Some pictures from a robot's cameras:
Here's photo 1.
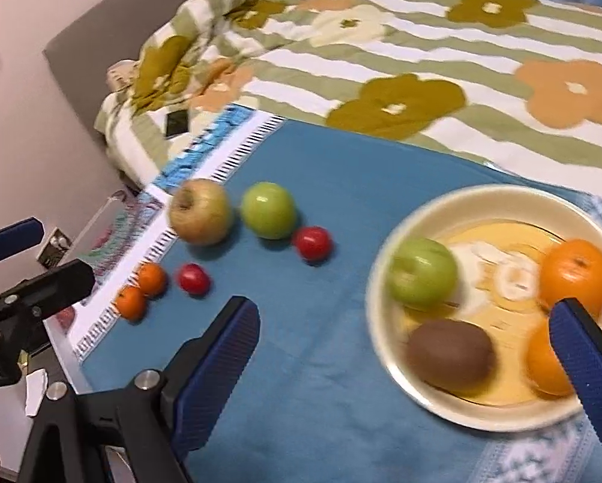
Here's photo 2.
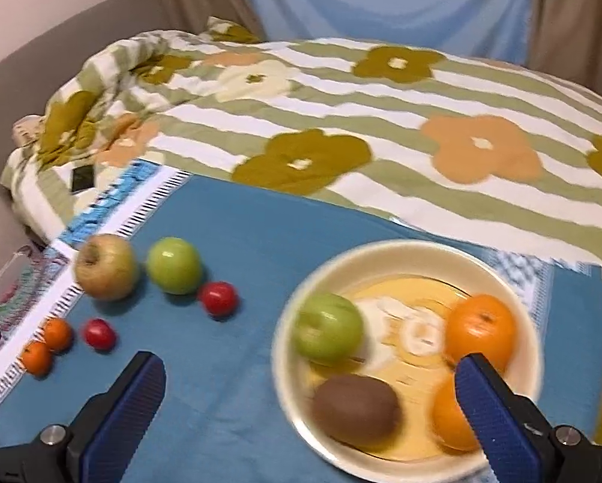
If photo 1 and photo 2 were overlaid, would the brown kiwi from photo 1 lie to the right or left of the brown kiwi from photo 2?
right

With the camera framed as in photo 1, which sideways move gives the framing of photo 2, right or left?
right

